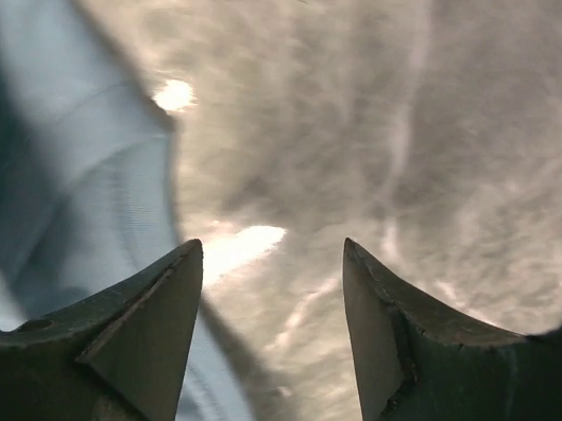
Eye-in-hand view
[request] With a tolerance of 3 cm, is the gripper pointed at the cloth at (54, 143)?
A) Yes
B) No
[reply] B)
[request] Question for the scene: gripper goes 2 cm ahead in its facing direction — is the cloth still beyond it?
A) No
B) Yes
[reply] B)
